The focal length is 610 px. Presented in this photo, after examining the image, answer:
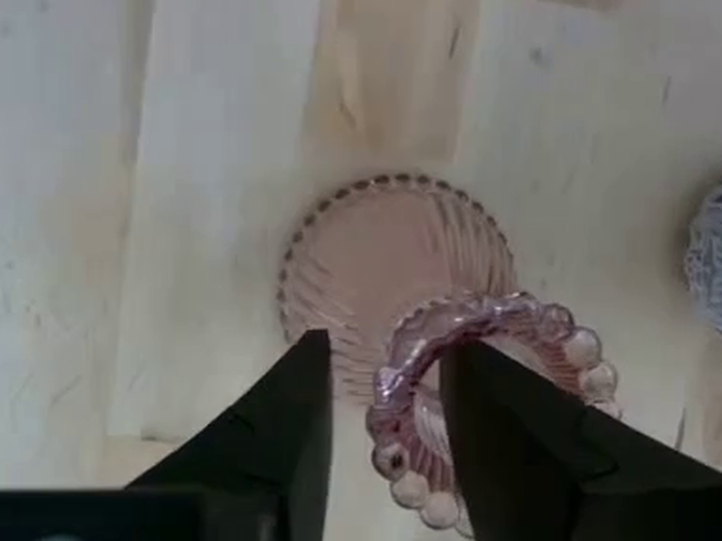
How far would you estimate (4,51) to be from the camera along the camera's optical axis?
0.521 ft

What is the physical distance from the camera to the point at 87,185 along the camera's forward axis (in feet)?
0.547

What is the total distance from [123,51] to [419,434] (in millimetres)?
128

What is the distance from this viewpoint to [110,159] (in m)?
0.166

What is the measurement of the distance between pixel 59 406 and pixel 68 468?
0.064 feet

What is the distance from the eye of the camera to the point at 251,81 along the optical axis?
0.167 metres

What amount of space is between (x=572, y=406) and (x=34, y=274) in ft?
0.492

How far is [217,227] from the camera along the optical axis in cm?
17.3

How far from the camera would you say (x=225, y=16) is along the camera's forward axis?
16.4 cm

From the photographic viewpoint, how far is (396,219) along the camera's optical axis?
0.565ft

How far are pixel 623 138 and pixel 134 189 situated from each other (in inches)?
5.56

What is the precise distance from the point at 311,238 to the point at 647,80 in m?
0.108

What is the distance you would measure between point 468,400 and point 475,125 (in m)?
0.106

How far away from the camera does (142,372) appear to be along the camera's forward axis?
0.177 m

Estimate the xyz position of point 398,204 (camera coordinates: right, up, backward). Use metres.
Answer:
(0.010, 0.019, -0.174)

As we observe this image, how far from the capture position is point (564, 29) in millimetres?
174

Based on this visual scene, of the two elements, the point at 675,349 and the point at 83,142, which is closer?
the point at 83,142

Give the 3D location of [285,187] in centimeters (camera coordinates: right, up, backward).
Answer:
(-2.1, 2.3, -17.3)

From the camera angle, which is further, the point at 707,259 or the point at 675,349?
the point at 675,349

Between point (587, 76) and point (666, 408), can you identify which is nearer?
point (587, 76)

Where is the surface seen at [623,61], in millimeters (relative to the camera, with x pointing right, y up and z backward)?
(75, 60, -178)
